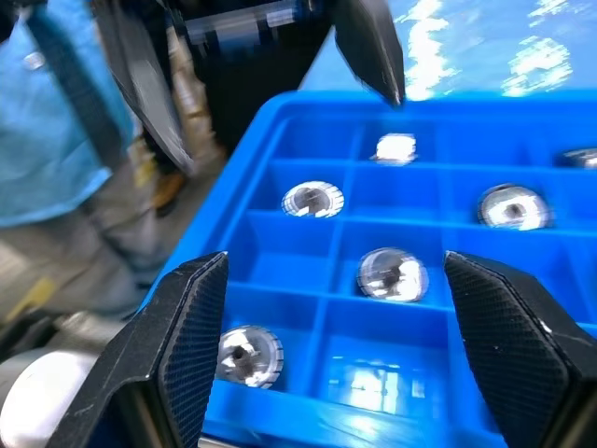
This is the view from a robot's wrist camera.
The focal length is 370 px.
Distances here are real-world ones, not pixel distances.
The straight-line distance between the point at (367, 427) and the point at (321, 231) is 10.6 cm.
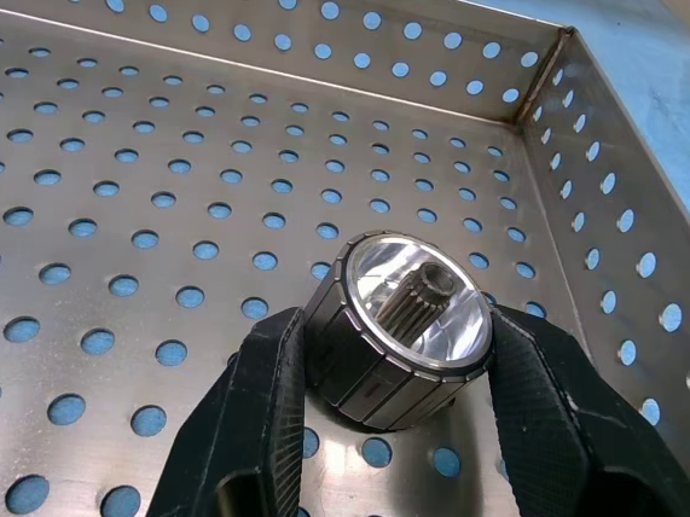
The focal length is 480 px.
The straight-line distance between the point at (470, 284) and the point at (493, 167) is 9.7 cm.
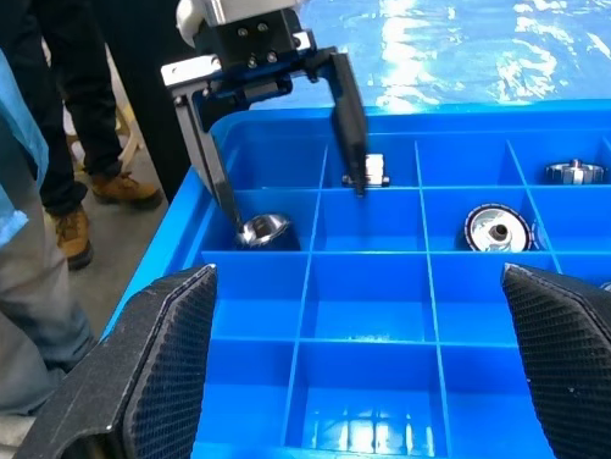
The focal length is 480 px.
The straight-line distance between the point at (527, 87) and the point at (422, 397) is 31.7 cm.
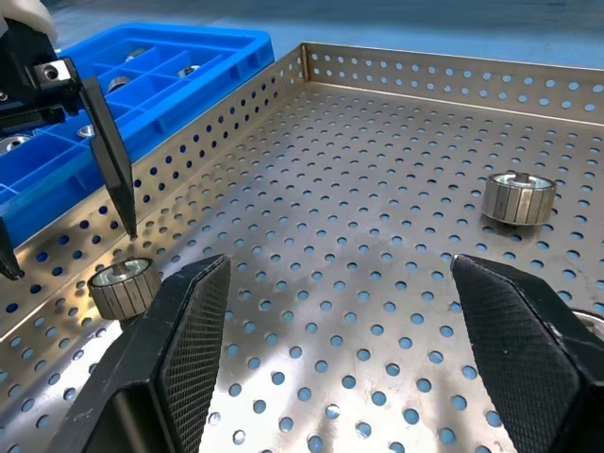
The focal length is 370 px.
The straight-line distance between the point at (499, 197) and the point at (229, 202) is 18.1 cm.
